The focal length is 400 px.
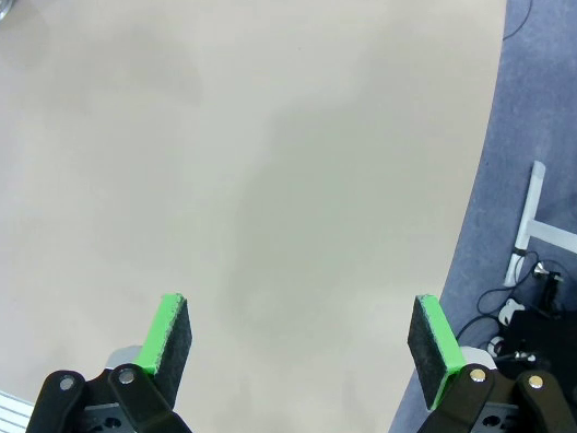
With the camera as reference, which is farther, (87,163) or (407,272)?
(407,272)

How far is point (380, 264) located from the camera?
35.7 cm

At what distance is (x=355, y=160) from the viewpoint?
33.5cm

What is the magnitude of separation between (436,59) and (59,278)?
0.404 metres

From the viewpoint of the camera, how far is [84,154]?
30.1 centimetres

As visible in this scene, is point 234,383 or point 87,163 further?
point 234,383

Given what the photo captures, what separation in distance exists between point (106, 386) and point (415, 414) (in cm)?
159.7

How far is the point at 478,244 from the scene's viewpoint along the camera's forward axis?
55.16 inches

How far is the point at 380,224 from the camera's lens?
349mm

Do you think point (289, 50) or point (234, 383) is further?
point (234, 383)

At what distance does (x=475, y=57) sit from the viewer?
335 millimetres

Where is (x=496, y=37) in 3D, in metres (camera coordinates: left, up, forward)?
(-0.213, 0.184, 0.336)

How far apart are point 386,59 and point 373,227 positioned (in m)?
0.153

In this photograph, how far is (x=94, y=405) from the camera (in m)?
0.083

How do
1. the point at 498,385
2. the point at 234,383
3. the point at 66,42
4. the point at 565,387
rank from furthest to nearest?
the point at 565,387 → the point at 234,383 → the point at 66,42 → the point at 498,385

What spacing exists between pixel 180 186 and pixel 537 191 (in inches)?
59.19

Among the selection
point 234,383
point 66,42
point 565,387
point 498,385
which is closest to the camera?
point 498,385

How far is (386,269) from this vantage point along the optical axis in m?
0.358

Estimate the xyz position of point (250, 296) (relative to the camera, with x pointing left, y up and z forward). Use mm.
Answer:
(34, -71, 344)

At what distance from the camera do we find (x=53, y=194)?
30.2 cm

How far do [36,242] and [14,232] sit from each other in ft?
0.085

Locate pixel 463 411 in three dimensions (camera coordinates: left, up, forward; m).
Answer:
(-0.038, -0.043, 0.073)

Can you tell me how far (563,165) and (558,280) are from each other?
1.627 feet
